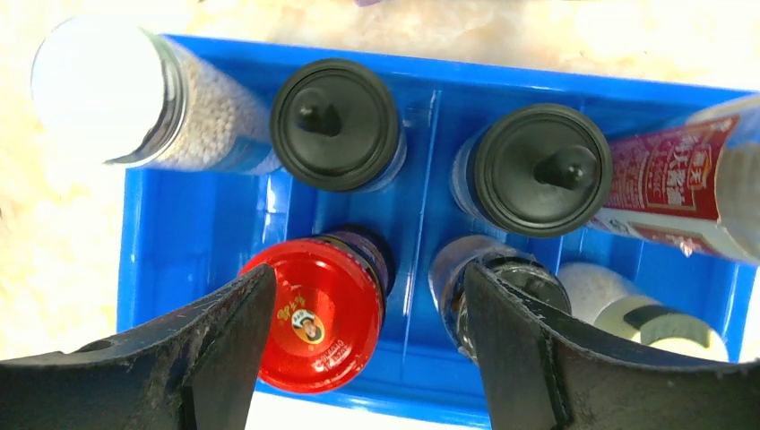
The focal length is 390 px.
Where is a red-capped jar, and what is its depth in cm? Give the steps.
Pixel: (333, 266)
Endpoints: (312, 237), (338, 387)
Apparent size = √((338 − 312)² + (387 − 237)²) = 152 px
Real size ≈ 6.4 cm
Depth = focal length × real size ÷ apparent size = 390 × 6.4 ÷ 152 = 16.4 cm
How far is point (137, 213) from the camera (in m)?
0.225
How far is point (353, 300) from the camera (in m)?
0.158
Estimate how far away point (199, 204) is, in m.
0.286
